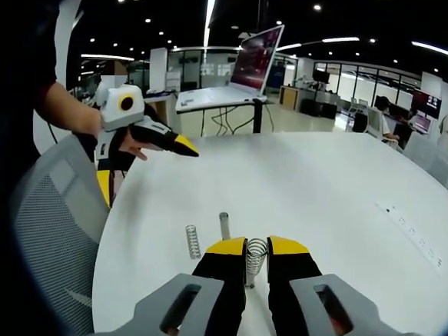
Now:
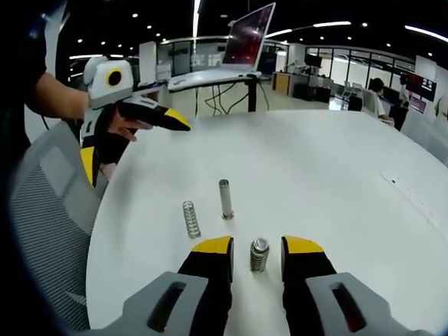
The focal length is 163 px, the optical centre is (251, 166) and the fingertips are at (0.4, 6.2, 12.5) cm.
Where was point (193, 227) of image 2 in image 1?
[194, 249]
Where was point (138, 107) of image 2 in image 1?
[149, 131]
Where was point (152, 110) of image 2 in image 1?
[163, 135]
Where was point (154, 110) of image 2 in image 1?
[164, 135]
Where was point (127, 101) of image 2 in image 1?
[138, 125]
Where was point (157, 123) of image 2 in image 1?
[167, 148]
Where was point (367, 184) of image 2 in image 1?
[361, 213]
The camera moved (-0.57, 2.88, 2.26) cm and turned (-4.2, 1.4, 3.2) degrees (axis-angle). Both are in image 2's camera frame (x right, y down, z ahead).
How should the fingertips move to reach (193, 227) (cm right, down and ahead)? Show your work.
Same point in image 1: (194, 249)
Lens distortion: too large to triangulate
Depth ≈ 18.2 cm
Right of the camera ≈ -7.2 cm
Down from the camera ≈ 7.5 cm
Offset = (right, down, depth) - fingertips = (-7.2, 7.5, 18.2) - (0.4, 6.2, 12.5) = (-7.6, 1.3, 5.7) cm
Between the fingers? no
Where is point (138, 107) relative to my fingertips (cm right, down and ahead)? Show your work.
Same point in image 1: (149, 131)
Lens distortion: too large to triangulate
Depth ≈ 19.5 cm
Right of the camera ≈ -17.5 cm
Down from the camera ≈ -9.2 cm
Offset = (right, down, depth) - fingertips = (-17.5, -9.2, 19.5) - (0.4, 6.2, 12.5) = (-17.9, -15.4, 7.0) cm
Between the fingers? no
